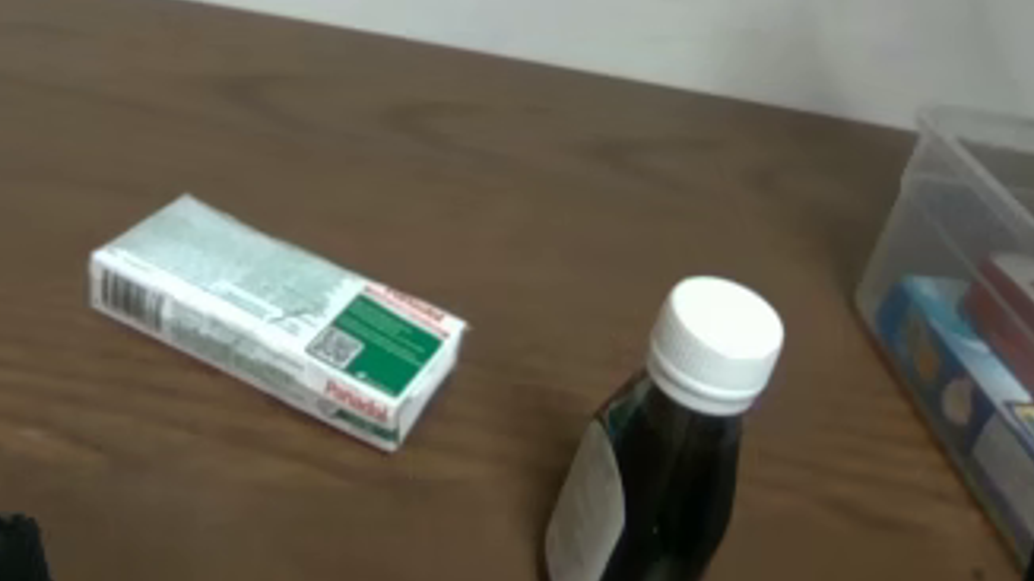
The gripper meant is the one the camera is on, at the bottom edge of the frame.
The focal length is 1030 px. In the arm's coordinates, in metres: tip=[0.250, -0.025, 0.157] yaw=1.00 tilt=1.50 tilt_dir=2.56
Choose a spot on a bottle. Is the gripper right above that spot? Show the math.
Bottle: at (645, 500)
Spot straight below the gripper: below the picture
Error right in the picture ≈ 0.063 m
Error up in the picture ≈ 0.122 m
Picture right, in the arm's axes = (cos(yaw), sin(yaw)) = (cos(1.00), sin(1.00)) = (0.540, 0.841)
Picture up, in the arm's axes = (-sin(yaw), cos(yaw)) = (-0.841, 0.540)
Move = error right * picture right + error up * picture up = 0.063 * (0.540, 0.841) + 0.122 * (-0.841, 0.540) = (-0.069, 0.119) m
Goal = tip + move = (0.250, -0.025) + (-0.069, 0.119) = (0.181, 0.094) m
Distance to move = sqrt((-0.069)^2 + 0.119^2) = 0.138 m
Lined up (within 0.02 m)? 0.138 >= 0.02, so no
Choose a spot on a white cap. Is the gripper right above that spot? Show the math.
White cap: at (715, 341)
Spot straight below the gripper: below the picture
Error right in the picture ≈ 0.065 m
Error up in the picture ≈ 0.128 m
Picture right, in the arm's axes = (cos(yaw), sin(yaw)) = (cos(1.00), sin(1.00)) = (0.540, 0.841)
Picture up, in the arm's axes = (-sin(yaw), cos(yaw)) = (-0.841, 0.540)
Move = error right * picture right + error up * picture up = 0.065 * (0.540, 0.841) + 0.128 * (-0.841, 0.540) = (-0.073, 0.124) m
Goal = tip + move = (0.250, -0.025) + (-0.073, 0.124) = (0.177, 0.099) m
Distance to move = sqrt((-0.073)^2 + 0.124^2) = 0.144 m
Lined up (within 0.02 m)? 0.144 >= 0.02, so no
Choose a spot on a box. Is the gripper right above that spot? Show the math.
Box: at (334, 341)
Spot straight below the gripper: below the picture
Error right in the picture ≈ -0.022 m
Error up in the picture ≈ 0.200 m
Picture right, in the arm's axes = (cos(yaw), sin(yaw)) = (cos(1.00), sin(1.00)) = (0.540, 0.841)
Picture up, in the arm's axes = (-sin(yaw), cos(yaw)) = (-0.841, 0.540)
Move = error right * picture right + error up * picture up = -0.022 * (0.540, 0.841) + 0.200 * (-0.841, 0.540) = (-0.180, 0.089) m
Goal = tip + move = (0.250, -0.025) + (-0.180, 0.089) = (0.070, 0.064) m
Distance to move = sqrt((-0.180)^2 + 0.089^2) = 0.201 m
Lined up (within 0.02 m)? 0.201 >= 0.02, so no
